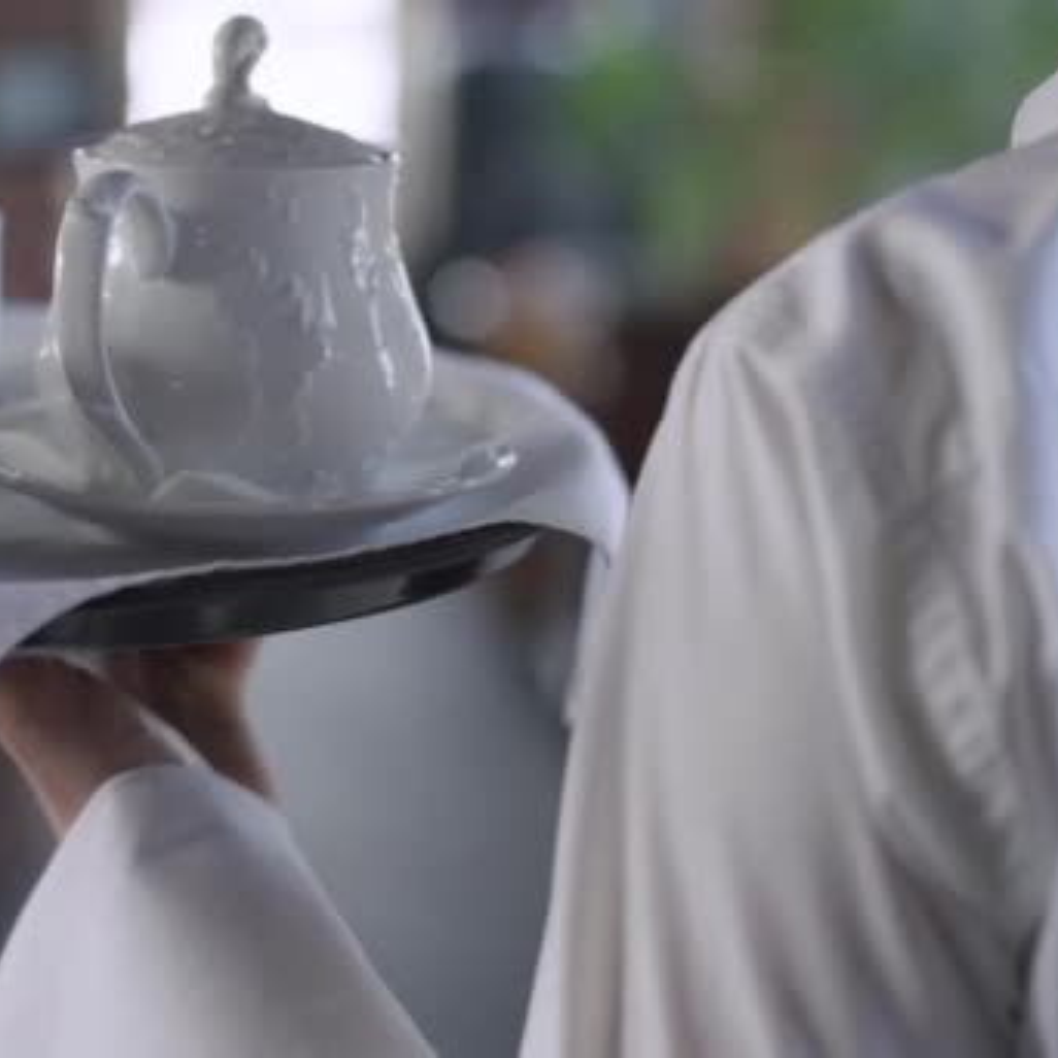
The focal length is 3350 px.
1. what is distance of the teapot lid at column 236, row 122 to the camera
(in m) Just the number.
0.909
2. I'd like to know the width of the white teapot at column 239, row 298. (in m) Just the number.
0.097
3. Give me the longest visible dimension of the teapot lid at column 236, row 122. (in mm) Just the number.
79
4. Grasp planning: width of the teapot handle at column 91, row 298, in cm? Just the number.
2.9
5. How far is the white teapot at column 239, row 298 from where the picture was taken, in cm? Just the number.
89.2
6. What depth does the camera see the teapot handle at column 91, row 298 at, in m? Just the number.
0.882
